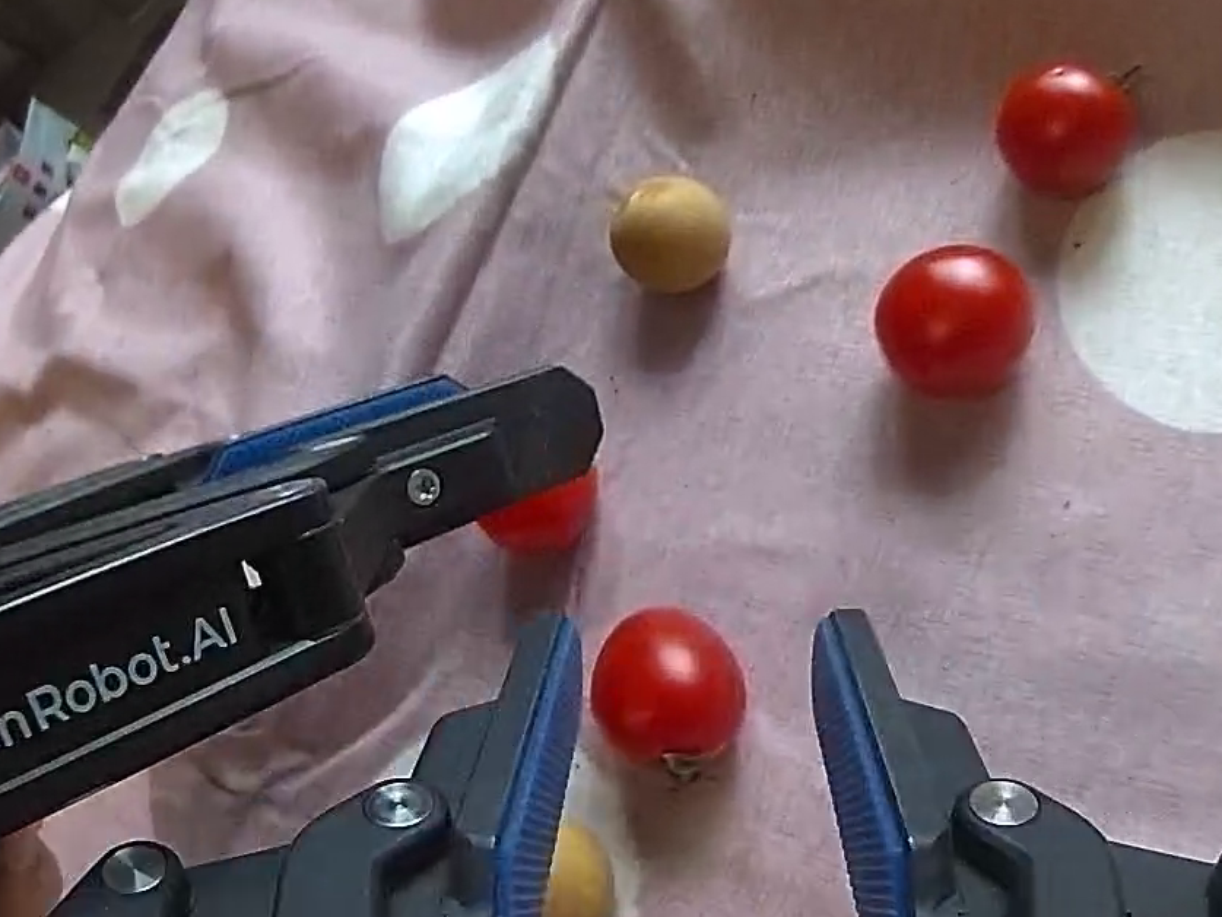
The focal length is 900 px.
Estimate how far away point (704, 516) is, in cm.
18.2
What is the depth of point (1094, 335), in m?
0.166
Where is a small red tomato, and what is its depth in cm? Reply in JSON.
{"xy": [955, 308], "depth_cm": 15.5}
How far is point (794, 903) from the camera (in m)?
0.143
